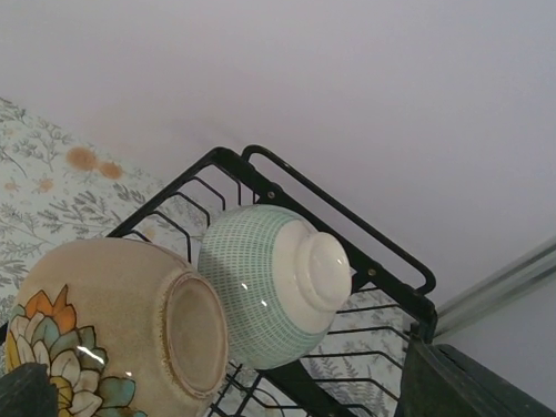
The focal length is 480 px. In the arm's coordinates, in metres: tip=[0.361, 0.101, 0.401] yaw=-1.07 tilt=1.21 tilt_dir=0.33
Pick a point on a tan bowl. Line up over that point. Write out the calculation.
Tan bowl: pixel (117, 353)
Going straight down, the gripper lands: below the picture
Gap right in the picture ≈ -0.008 m
Gap up in the picture ≈ 0.046 m
Picture right, in the arm's axes = (cos(yaw), sin(yaw)) = (cos(-1.07), sin(-1.07)) = (0.480, -0.877)
Picture up, in the arm's axes = (-sin(yaw), cos(yaw)) = (0.877, 0.480)
Move = gap right * picture right + gap up * picture up = -0.008 * (0.480, -0.877) + 0.046 * (0.877, 0.480) = (0.037, 0.029) m
New position = tip + move = (0.361, 0.101) + (0.037, 0.029) = (0.398, 0.130) m
Distance to move = sqrt(0.037^2 + 0.029^2) = 0.047 m
Lined up before the move (within 0.02 m)? 0.047 >= 0.02, so no
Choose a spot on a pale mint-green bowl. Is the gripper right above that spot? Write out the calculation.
Pale mint-green bowl: pixel (268, 282)
Going straight down, the gripper lands: below the picture
Gap right in the picture ≈ 0.076 m
Gap up in the picture ≈ 0.117 m
Picture right, in the arm's axes = (cos(yaw), sin(yaw)) = (cos(-1.07), sin(-1.07)) = (0.480, -0.877)
Picture up, in the arm's axes = (-sin(yaw), cos(yaw)) = (0.877, 0.480)
Move = gap right * picture right + gap up * picture up = 0.076 * (0.480, -0.877) + 0.117 * (0.877, 0.480) = (0.139, -0.010) m
New position = tip + move = (0.361, 0.101) + (0.139, -0.010) = (0.500, 0.091) m
Distance to move = sqrt(0.139^2 + (-0.010)^2) = 0.139 m
Lined up (within 0.02 m)? 0.139 >= 0.02, so no
